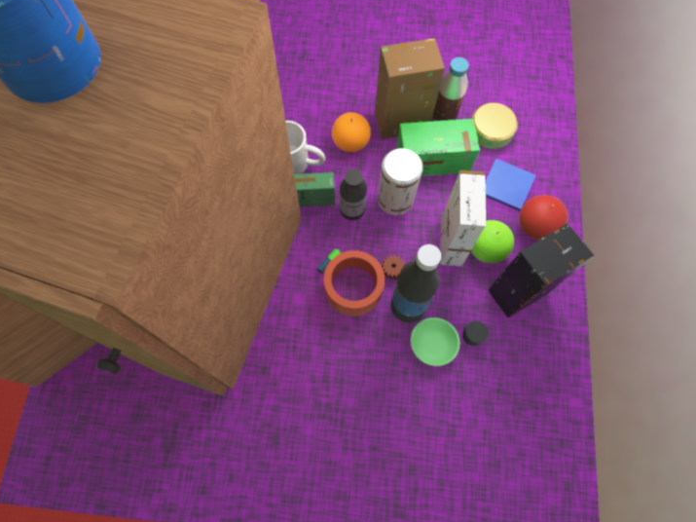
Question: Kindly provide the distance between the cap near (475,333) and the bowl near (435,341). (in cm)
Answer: 6.6 cm

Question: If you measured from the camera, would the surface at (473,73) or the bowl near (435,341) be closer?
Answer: The bowl near (435,341)

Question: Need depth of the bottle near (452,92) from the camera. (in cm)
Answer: 93.3 cm

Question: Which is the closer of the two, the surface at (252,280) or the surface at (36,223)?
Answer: The surface at (36,223)

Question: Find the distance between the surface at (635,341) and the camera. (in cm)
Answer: 118.3 cm

